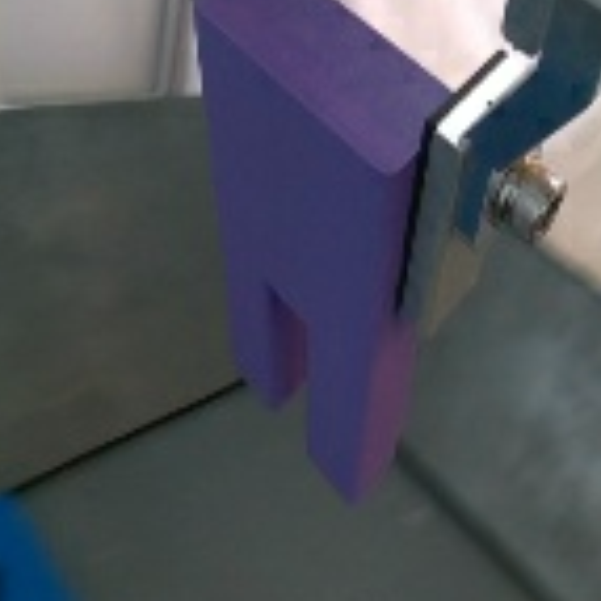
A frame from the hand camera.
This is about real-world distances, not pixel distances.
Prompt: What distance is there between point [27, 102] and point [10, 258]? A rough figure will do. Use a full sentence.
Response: The distance from point [27, 102] to point [10, 258] is 58cm.

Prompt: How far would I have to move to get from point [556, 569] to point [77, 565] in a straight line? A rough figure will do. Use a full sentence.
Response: The segment joining point [556, 569] and point [77, 565] has a length of 38cm.

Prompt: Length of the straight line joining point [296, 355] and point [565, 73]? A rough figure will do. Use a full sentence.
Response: The 3D distance between point [296, 355] and point [565, 73] comes to 11cm.

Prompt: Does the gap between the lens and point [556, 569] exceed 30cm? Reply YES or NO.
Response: YES

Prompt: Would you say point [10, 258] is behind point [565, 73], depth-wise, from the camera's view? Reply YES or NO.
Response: YES

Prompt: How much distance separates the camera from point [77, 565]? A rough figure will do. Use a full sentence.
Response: From the lens, point [77, 565] is about 45cm away.

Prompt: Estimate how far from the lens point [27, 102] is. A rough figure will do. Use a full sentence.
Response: From the viewpoint of this photo, point [27, 102] is 99cm away.

